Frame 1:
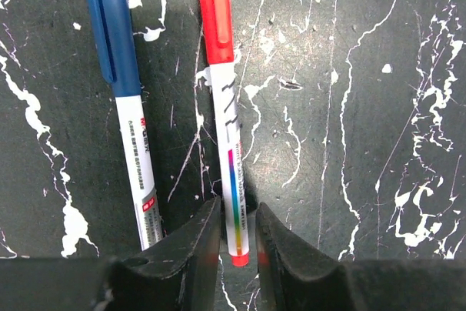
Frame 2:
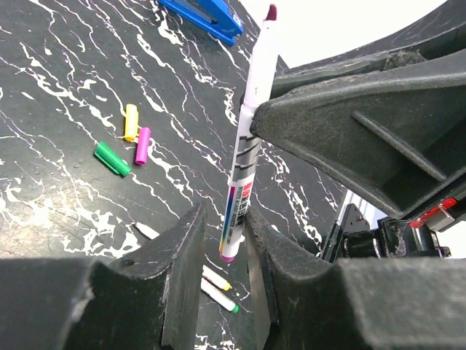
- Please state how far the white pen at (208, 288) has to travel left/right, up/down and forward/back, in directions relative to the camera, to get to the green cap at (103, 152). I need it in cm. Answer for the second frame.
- Left by 10.4 cm, then up by 14.6 cm, then back by 2.4 cm.
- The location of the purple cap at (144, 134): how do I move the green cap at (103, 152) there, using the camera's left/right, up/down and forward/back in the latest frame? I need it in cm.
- Right by 3.3 cm, then up by 2.3 cm, then forward by 3.3 cm.
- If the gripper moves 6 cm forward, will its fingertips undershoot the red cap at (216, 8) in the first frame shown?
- No.
